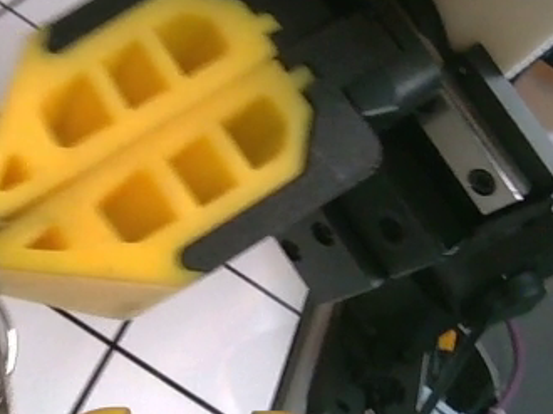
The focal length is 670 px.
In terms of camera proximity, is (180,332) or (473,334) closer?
(180,332)

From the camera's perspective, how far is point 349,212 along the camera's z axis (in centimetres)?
15.8

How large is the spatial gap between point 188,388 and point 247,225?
0.928ft

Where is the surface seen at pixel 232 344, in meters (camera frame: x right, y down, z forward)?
(-0.028, 0.084, 0.406)

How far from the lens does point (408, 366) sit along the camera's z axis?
1.511 feet

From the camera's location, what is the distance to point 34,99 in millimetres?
104

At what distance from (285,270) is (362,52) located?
0.360m

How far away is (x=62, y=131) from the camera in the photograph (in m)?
0.113

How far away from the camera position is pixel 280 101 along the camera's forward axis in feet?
0.373

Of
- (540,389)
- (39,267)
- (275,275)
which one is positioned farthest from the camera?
(540,389)

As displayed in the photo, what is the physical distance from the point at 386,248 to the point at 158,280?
2.61 inches

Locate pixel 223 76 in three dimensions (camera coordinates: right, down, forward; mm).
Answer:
(-9, -22, 111)

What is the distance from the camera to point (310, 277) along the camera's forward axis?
0.172 metres

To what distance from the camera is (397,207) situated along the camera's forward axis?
0.147 metres

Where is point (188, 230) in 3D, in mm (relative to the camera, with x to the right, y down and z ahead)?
(-14, 4, 107)

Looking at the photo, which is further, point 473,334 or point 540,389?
point 540,389

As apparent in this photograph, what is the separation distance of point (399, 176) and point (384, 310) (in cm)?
31.1

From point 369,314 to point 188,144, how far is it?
0.359 metres

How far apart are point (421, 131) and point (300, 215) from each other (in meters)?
0.044

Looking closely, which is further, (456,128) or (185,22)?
(456,128)

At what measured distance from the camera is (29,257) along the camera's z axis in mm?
101

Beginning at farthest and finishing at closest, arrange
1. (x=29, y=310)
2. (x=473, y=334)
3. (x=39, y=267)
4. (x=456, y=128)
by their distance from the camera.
(x=473, y=334) > (x=29, y=310) > (x=456, y=128) > (x=39, y=267)

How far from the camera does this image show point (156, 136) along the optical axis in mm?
109
